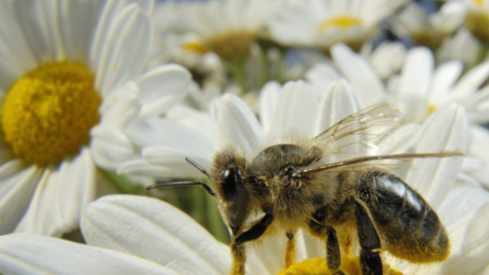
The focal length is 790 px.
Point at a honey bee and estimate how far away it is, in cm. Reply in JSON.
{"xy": [327, 201], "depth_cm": 5.0}
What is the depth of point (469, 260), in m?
0.047
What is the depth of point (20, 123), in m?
0.065
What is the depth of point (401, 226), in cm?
4.7
